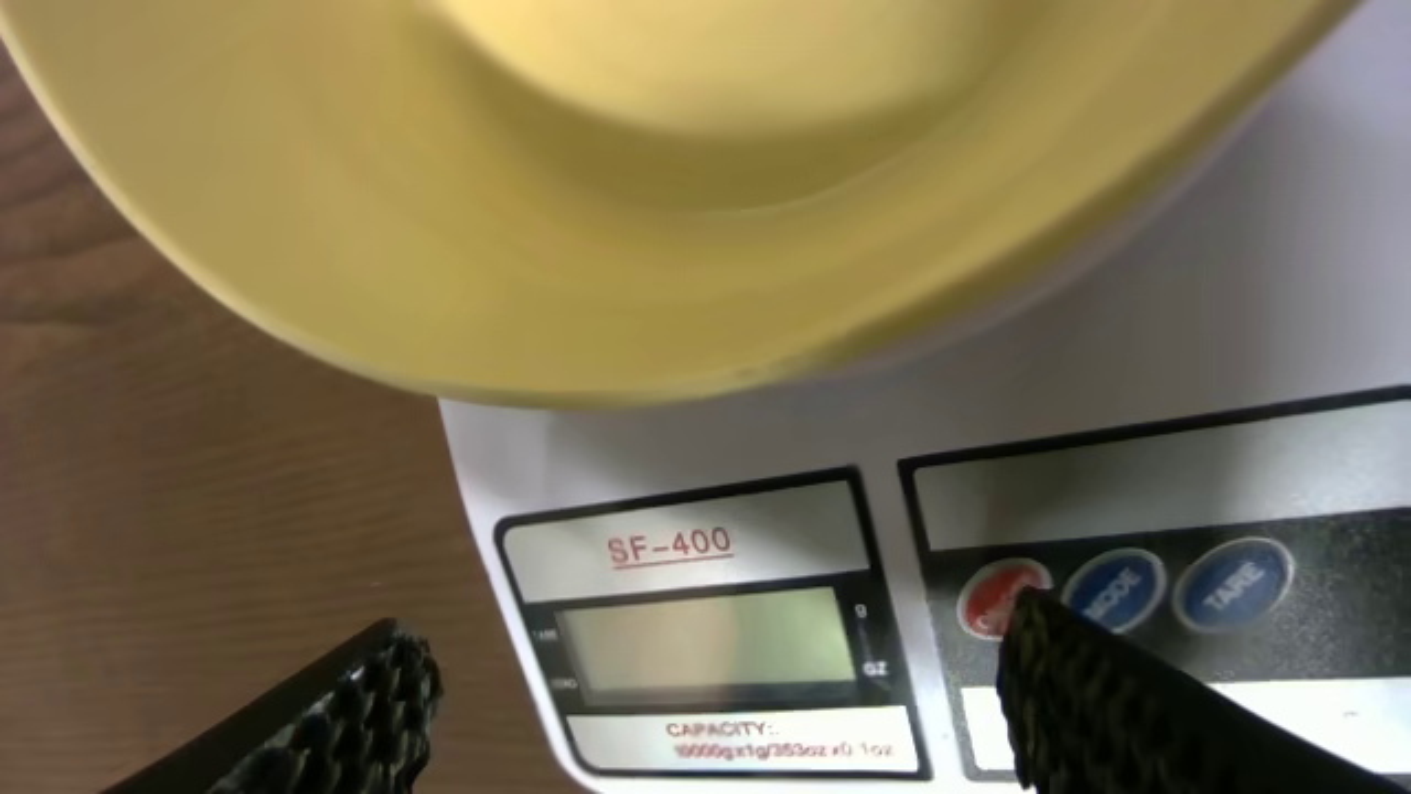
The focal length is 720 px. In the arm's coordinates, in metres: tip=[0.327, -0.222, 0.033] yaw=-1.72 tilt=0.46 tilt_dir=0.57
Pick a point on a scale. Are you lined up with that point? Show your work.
Scale: pixel (660, 451)
Going straight down, the gripper lands at: (751, 591)
Offset right in the picture ≈ -0.015 m
Offset up in the picture ≈ 0.023 m
Picture right, in the arm's axes = (cos(yaw), sin(yaw)) = (cos(-1.72), sin(-1.72)) = (-0.149, -0.989)
Picture up, in the arm's axes = (-sin(yaw), cos(yaw)) = (0.989, -0.149)
Move = offset right × picture right + offset up × picture up = -0.015 × (-0.149, -0.989) + 0.023 × (0.989, -0.149) = (0.025, 0.011) m
Target = tip + move = (0.327, -0.222) + (0.025, 0.011) = (0.352, -0.211) m
Length of the move = √(0.025² + 0.011²) = 0.027 m
Lined up (within 0.02 m)? 0.027 ≥ 0.02, so no
